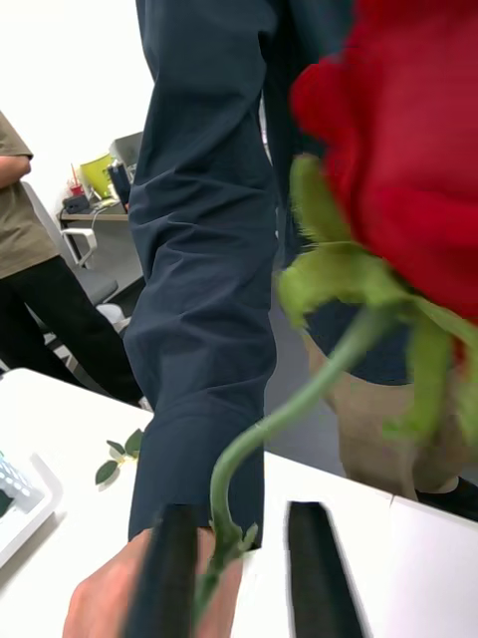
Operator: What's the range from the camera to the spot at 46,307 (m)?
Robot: 1.380
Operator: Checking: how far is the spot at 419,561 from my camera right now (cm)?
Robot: 42.5
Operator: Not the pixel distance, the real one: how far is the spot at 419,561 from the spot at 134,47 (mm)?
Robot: 2929
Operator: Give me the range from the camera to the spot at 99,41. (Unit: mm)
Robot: 2251
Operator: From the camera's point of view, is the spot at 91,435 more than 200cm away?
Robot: No
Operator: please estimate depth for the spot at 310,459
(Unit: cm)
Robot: 136.7
